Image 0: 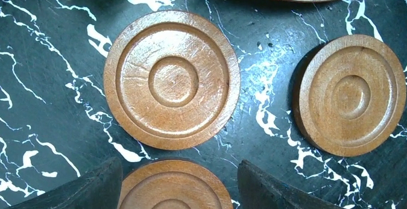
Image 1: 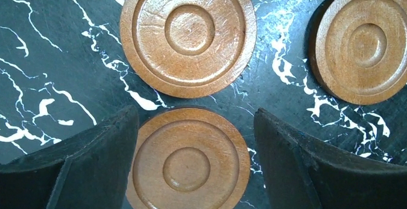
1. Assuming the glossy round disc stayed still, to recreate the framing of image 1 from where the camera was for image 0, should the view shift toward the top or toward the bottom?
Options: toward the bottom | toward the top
toward the bottom
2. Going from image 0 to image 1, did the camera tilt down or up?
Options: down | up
down
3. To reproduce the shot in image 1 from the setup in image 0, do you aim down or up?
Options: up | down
down
